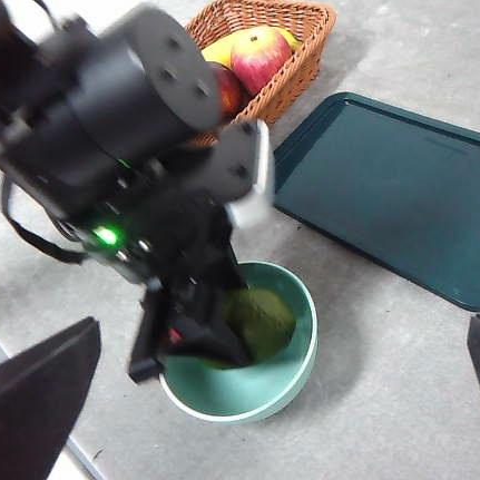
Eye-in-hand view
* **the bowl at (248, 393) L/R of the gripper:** Left
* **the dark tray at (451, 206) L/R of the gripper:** Right
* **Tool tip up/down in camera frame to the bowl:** Down
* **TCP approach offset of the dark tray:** 29.9 cm
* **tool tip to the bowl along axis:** 19.0 cm
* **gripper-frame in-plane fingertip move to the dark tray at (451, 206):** Right: 14.3 cm; down: 8.0 cm
